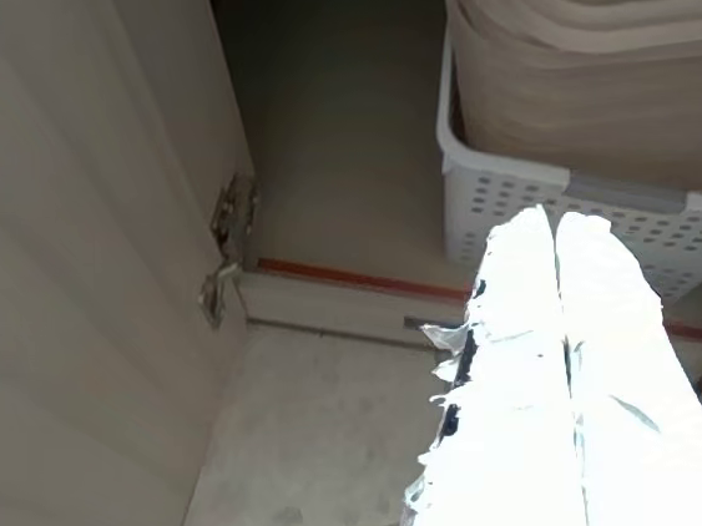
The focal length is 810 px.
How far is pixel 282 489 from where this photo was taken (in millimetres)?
707

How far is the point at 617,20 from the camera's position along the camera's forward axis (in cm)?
41.6

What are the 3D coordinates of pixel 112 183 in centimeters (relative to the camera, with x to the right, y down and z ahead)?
(-10.7, -3.6, 39.9)

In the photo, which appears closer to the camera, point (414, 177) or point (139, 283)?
point (139, 283)

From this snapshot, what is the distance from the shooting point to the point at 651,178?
0.542 metres

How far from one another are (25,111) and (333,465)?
1.546 feet

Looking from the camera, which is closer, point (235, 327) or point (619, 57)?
point (619, 57)

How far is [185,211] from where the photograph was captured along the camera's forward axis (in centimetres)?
50.0

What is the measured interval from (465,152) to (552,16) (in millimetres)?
122

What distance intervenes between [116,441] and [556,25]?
13.30 inches

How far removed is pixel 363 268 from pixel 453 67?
7.99 inches

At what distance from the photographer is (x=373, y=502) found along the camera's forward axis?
699mm

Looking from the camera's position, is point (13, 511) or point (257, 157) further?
point (257, 157)

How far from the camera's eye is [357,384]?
74.0 cm

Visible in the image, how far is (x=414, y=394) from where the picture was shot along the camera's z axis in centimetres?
73.7

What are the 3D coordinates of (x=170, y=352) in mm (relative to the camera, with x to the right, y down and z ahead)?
(-111, 57, 535)

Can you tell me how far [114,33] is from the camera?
1.208 feet

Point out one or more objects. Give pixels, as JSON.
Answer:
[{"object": "white basket", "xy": [616, 206]}]
